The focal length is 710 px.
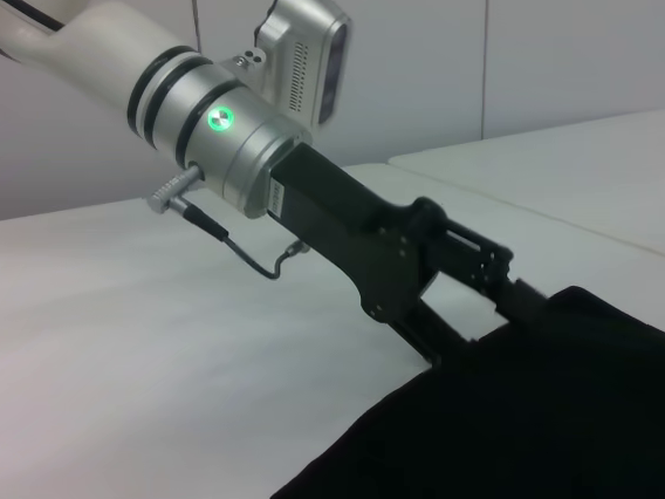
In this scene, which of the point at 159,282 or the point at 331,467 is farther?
the point at 159,282

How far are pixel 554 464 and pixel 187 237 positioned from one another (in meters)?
0.434

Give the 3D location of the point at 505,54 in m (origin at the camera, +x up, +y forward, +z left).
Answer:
(0.278, 1.007, -0.246)

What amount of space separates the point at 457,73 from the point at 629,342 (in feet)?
2.164

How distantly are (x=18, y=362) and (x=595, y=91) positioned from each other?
927 millimetres

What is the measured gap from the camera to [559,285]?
51.5 centimetres

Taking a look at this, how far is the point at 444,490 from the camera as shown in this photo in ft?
1.016

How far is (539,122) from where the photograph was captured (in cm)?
106.9

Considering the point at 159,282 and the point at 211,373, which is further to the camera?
the point at 159,282

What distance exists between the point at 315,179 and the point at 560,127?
2.691 feet

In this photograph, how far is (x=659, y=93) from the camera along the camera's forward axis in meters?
1.132

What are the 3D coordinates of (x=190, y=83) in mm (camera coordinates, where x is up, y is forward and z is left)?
(86, 370, 73)

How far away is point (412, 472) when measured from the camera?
32.2cm

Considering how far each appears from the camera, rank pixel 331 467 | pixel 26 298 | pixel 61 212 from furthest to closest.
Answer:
1. pixel 61 212
2. pixel 26 298
3. pixel 331 467

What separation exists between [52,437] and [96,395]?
40 millimetres

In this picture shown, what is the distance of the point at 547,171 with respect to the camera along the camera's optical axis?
83.2 centimetres

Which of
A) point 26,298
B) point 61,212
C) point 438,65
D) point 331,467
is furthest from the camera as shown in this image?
point 438,65

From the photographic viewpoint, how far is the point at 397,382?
0.400m

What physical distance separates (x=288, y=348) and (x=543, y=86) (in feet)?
2.482

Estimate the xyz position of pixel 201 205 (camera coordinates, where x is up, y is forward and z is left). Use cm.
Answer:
(4.7, 76.3, 13.9)

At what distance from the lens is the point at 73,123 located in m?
0.821

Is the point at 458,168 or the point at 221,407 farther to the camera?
the point at 458,168

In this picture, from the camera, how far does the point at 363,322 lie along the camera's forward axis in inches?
18.61
